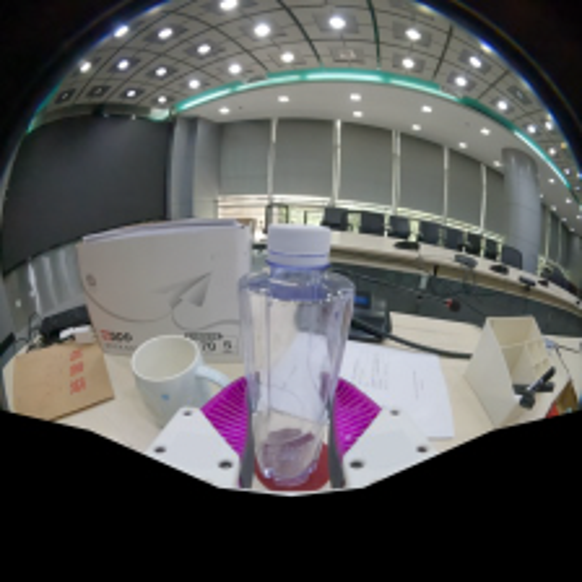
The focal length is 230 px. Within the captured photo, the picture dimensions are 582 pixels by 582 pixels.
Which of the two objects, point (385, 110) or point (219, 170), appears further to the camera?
point (219, 170)

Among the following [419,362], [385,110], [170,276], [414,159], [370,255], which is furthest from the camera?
[414,159]

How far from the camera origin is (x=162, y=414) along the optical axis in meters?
0.185

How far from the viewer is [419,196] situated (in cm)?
423.1

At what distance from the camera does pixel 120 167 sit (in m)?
2.374

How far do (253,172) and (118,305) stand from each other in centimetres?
493.7

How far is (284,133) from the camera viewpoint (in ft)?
13.384

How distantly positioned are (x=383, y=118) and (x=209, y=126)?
3.588m

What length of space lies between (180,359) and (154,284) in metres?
0.113

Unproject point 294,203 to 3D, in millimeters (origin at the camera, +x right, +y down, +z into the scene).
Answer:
(53, -1838, 4630)

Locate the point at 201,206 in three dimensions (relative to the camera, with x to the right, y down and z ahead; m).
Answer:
(-1.842, -1.684, 4.119)

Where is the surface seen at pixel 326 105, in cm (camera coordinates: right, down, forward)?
(62.1, -340.5, 309.0)

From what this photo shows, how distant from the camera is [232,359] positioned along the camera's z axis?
352 mm

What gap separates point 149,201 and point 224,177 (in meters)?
1.904

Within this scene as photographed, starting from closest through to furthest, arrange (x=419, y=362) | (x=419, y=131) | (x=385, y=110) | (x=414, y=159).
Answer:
(x=419, y=362) → (x=385, y=110) → (x=419, y=131) → (x=414, y=159)

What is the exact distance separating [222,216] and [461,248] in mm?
5587

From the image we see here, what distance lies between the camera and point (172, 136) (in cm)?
308.6

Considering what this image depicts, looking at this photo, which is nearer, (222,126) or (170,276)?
(170,276)

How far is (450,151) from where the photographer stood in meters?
3.610

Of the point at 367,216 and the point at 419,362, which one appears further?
the point at 367,216

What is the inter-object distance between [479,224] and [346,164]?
378.2 centimetres

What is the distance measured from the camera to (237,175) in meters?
4.500

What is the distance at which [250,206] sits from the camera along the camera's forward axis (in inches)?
186.60
